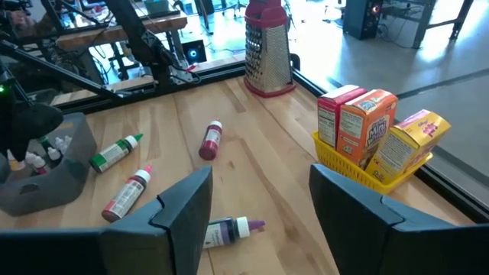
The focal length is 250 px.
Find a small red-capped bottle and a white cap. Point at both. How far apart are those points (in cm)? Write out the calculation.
Small red-capped bottle: pixel (208, 151), depth ≈ 48.1 cm
White cap: pixel (241, 221), depth ≈ 34.8 cm
Offset across the image ≈ 11.0 cm
Depth offset = 48.1 − 34.8 = 13.3 cm
Straight-line distance = √(offset across the image² + depth offset²) = √(11.0² + 13.3²) = 17.3 cm
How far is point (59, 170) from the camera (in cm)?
41.4
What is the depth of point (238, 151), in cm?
51.0
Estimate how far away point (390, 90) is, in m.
2.177
